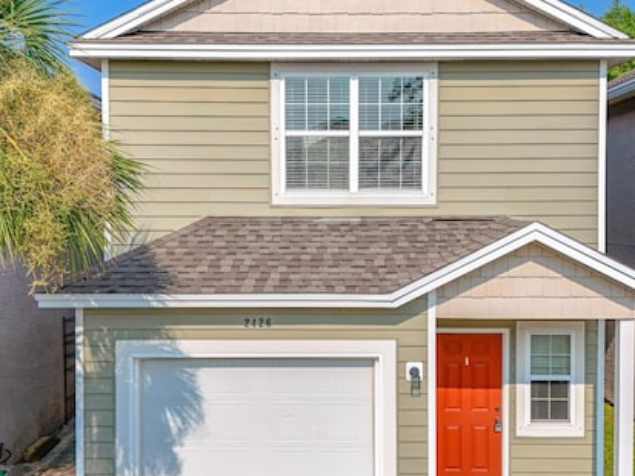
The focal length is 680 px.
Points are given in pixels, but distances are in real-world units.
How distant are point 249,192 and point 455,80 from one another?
315cm

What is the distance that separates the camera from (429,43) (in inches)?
348

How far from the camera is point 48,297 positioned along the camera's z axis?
24.7ft

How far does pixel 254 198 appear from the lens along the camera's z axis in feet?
30.3

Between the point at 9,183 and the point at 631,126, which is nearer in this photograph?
the point at 9,183

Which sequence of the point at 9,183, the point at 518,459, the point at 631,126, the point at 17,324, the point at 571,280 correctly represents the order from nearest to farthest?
the point at 9,183 < the point at 571,280 < the point at 518,459 < the point at 17,324 < the point at 631,126

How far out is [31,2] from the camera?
234 inches

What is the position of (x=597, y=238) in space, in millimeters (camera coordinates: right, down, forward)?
(3705, 10, 8930)

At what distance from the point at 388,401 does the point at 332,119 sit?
3831 mm

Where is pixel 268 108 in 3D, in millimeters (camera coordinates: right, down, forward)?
(-662, -1754, 9187)

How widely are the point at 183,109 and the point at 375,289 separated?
3760mm

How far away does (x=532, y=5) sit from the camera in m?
9.21

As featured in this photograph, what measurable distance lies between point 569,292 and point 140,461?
17.2ft

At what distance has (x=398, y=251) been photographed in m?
8.27

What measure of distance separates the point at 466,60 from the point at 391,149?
153 cm

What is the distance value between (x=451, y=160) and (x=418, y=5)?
2.23 metres

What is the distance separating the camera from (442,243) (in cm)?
838

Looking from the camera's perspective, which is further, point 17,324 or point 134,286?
point 17,324

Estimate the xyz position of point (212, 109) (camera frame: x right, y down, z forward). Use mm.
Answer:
(-1409, -1733, 9198)

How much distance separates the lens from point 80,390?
7807mm

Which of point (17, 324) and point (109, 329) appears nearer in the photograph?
point (109, 329)

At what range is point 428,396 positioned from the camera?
7697mm

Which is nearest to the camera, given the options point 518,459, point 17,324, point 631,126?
point 518,459
